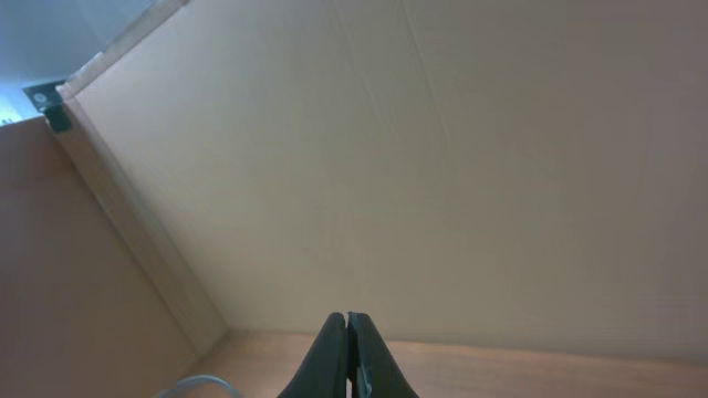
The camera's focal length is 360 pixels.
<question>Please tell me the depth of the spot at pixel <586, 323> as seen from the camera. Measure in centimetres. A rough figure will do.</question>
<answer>55 centimetres</answer>
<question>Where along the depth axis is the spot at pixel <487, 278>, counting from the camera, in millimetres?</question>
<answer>599 millimetres</answer>
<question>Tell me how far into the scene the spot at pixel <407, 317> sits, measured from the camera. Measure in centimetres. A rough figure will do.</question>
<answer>73 centimetres</answer>
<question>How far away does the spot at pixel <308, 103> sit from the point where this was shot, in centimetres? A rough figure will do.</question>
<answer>59 centimetres</answer>
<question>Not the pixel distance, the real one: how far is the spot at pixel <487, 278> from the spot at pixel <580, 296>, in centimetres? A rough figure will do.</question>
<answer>13 centimetres</answer>
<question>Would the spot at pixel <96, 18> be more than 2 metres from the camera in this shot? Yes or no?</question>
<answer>no</answer>
